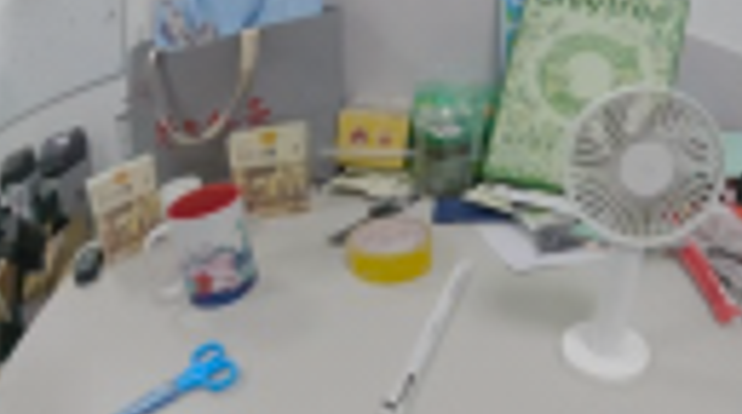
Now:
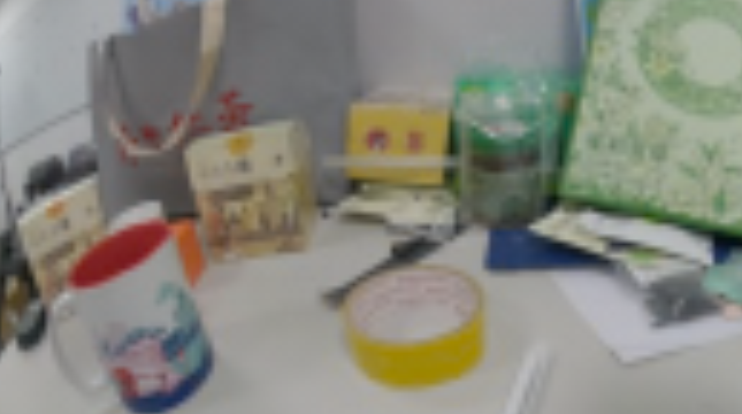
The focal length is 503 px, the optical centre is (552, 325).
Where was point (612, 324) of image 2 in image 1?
[511, 253]
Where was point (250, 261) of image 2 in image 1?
[269, 219]
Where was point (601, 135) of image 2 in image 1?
[511, 134]
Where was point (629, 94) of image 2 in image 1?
[531, 107]
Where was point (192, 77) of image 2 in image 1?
[228, 87]
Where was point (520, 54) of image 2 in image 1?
[460, 75]
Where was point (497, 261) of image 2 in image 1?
[440, 217]
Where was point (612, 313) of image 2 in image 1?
[512, 246]
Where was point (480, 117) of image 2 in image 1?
[430, 122]
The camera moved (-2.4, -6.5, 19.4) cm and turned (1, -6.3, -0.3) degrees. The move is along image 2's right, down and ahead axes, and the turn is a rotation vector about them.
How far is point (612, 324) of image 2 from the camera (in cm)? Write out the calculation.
Same point in image 1: (511, 253)
Lens distortion: small
Corrected for the turn = (511, 253) rotated by (-1, 6.3, 0.3) degrees = (567, 262)
Parallax in y = 262 − 324 = -62 px
Pixels from centre = 262 − 325 = -63 px
Depth = (focal length × move down − pixels from centre × move ahead) ÷ parallax = (503 × (-6.5) − (-63) × 19.4) ÷ (-62) = (-3269.5 − (-1222.2)) ÷ (-62) = -2047.3 ÷ (-62) = 33.0 cm
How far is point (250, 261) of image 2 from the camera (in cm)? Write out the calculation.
Same point in image 1: (269, 219)
Lens distortion: too large to triangulate
Depth by eye ≈ 37.6 cm
